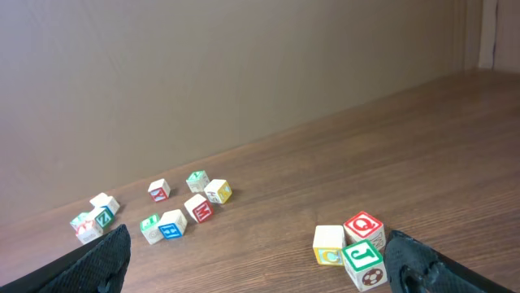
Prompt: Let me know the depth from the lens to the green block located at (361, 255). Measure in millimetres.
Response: 250

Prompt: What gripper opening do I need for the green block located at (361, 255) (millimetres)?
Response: 30

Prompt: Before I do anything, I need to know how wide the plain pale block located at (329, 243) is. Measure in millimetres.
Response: 32

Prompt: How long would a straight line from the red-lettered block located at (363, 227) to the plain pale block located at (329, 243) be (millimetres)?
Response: 41

